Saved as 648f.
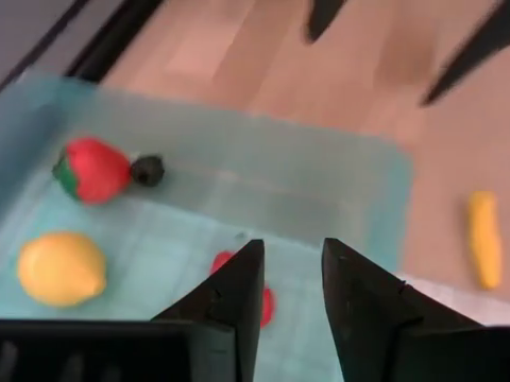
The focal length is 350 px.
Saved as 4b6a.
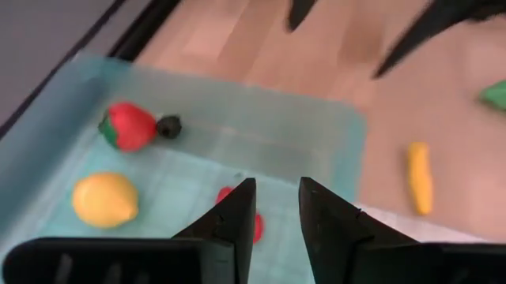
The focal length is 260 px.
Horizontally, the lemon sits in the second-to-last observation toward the left.
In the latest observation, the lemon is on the left.
